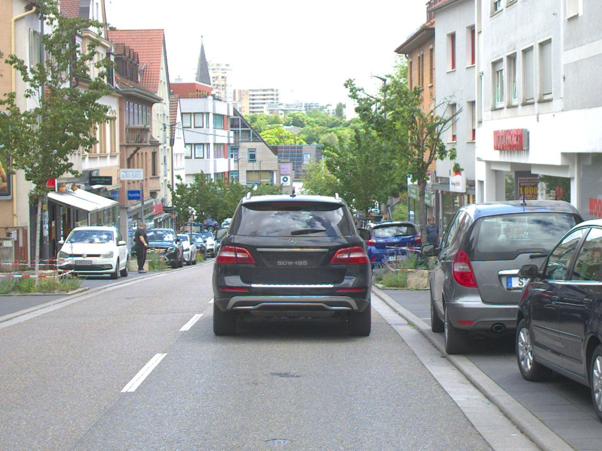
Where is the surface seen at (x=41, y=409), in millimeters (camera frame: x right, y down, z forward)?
(-2047, 1439, 10802)

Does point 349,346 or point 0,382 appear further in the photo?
point 349,346

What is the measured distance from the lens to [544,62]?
36210 mm

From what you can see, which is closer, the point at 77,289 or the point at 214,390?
the point at 214,390

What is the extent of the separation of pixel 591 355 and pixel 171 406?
3.33 m

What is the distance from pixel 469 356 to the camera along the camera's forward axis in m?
14.4

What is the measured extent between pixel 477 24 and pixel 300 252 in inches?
1484

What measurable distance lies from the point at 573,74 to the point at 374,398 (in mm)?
21662

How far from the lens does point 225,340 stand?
16429mm

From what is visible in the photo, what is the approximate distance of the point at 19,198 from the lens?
1862 inches

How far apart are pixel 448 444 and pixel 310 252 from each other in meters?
6.41

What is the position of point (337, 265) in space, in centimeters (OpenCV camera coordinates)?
(41, 45, 1551)

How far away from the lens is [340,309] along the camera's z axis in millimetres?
15610

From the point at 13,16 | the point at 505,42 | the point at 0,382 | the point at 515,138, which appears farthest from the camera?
the point at 13,16

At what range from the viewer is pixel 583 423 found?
985 centimetres

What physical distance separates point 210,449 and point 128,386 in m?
3.26

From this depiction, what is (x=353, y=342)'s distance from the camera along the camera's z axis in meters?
16.4

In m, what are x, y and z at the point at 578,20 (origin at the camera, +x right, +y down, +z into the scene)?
(6.31, -4.65, 31.17)

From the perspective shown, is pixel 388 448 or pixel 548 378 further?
pixel 548 378

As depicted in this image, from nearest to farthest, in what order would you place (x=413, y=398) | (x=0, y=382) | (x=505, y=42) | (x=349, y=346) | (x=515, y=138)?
(x=413, y=398) → (x=0, y=382) → (x=349, y=346) → (x=515, y=138) → (x=505, y=42)

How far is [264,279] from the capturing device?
1569 cm

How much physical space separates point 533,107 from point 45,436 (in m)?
29.0

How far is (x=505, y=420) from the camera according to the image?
10393 mm
